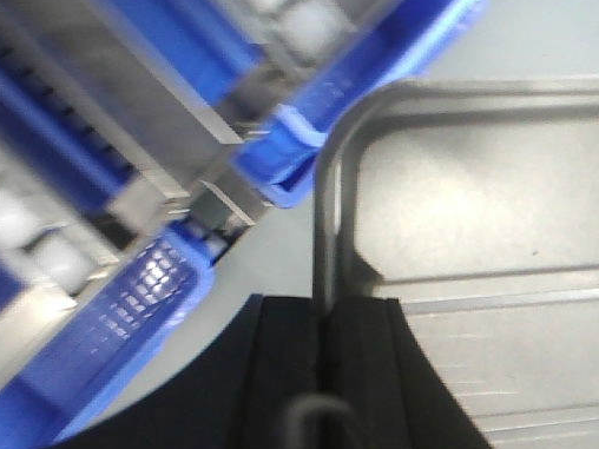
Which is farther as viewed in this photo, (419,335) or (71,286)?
(71,286)

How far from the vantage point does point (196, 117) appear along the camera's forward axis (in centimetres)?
31.4

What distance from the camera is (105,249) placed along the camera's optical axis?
32.0 centimetres

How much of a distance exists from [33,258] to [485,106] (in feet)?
0.865

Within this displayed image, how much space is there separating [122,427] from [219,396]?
1.4 cm

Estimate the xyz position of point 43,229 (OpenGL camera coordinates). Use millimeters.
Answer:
(-136, -2, -315)

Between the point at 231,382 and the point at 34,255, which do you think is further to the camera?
the point at 34,255

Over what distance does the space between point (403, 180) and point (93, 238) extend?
23.3 centimetres

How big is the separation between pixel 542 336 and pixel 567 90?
0.066 meters

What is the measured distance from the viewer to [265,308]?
110 mm

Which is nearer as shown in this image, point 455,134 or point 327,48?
point 455,134

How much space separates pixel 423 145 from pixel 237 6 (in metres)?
0.236

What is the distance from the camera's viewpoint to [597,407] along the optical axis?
0.164 metres

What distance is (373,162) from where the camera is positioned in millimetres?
129

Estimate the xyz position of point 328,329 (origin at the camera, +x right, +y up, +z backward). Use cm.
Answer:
(0.5, -1.9, -10.6)

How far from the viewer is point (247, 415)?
0.267 ft

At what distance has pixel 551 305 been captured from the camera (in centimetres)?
15.0

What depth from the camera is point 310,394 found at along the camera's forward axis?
0.290 ft

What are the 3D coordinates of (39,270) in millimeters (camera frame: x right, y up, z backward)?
(-137, -24, -313)

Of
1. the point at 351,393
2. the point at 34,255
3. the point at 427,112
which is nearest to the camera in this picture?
the point at 351,393

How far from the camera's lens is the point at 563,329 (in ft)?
0.505

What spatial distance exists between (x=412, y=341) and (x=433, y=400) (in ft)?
0.054

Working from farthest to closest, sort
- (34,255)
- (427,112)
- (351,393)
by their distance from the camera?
(34,255) > (427,112) > (351,393)
